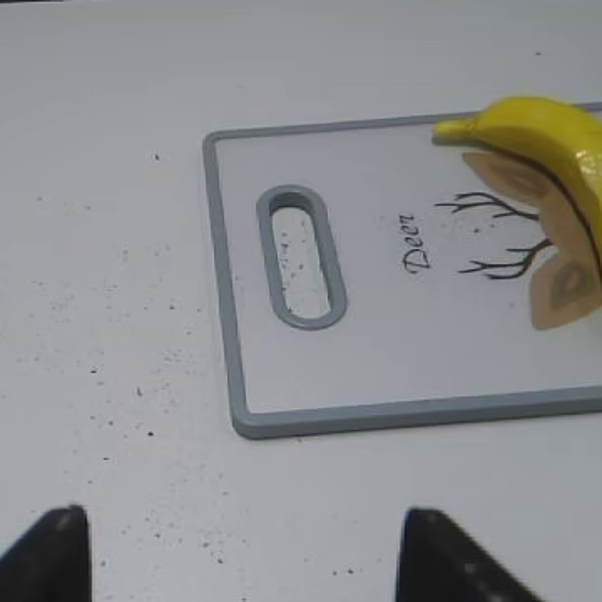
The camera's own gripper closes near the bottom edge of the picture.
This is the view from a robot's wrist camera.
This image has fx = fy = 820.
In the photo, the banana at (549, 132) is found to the right of the gripper.
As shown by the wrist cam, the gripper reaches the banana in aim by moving up.
